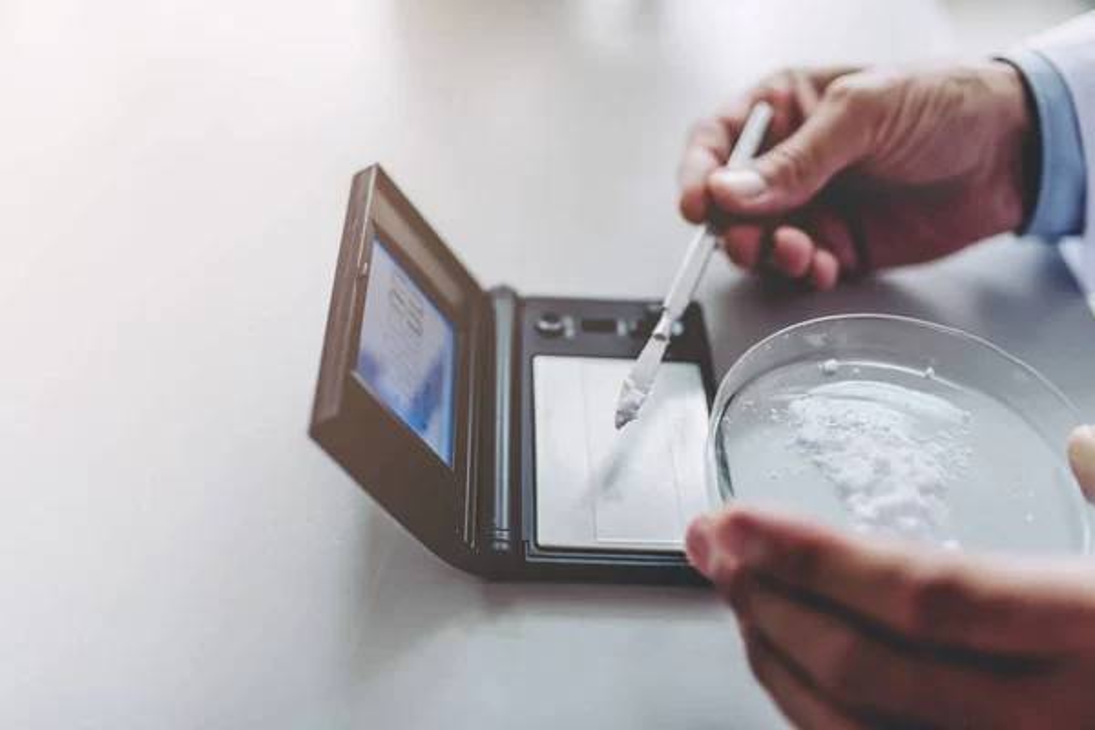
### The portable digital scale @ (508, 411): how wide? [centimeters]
Probably around 7.5 centimetres.

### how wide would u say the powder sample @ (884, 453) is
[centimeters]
Around 4.5 centimetres, I'd say.

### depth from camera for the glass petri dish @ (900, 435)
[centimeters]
Around 38.9 centimetres.

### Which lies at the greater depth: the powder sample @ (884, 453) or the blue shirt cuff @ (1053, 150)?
The blue shirt cuff is farther.

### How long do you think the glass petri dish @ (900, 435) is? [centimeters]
Somewhere around 9.3 centimetres.

